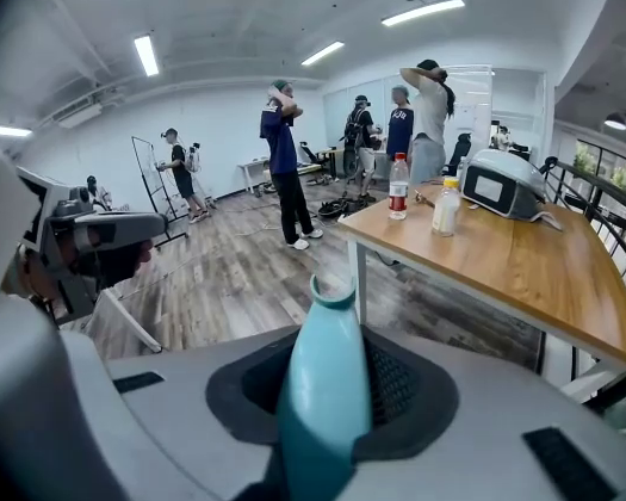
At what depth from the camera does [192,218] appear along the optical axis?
346.9 cm

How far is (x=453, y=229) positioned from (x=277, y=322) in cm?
118.5

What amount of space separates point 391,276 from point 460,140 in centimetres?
274.7

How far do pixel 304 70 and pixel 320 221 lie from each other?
4674 mm

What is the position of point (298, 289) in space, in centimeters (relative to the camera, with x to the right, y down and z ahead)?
(-11.9, 31.6, 147.2)

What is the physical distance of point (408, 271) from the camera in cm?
139.7

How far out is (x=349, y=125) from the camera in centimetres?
225.2

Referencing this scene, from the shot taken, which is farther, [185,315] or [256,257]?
[256,257]

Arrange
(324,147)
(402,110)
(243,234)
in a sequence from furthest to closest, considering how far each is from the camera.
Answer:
(324,147) > (243,234) > (402,110)

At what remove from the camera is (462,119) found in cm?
204.2

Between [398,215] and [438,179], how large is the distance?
74.7 centimetres

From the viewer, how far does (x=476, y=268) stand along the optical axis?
32.8 cm

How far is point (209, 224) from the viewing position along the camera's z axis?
3.09m

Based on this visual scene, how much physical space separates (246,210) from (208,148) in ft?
6.91

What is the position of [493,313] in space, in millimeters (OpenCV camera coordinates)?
(1229, 471, 864)

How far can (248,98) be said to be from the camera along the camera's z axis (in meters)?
3.63

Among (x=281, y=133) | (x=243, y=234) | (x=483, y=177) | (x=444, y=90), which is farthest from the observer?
(x=243, y=234)

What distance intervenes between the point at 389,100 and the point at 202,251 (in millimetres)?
4486

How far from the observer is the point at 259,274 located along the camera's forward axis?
1710mm

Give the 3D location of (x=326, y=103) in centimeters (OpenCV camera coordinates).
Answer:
(25.8, -428.0, 430.8)

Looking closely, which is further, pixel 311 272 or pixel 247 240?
pixel 247 240

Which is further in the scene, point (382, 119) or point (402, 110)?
point (382, 119)

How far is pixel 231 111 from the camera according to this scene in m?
3.59
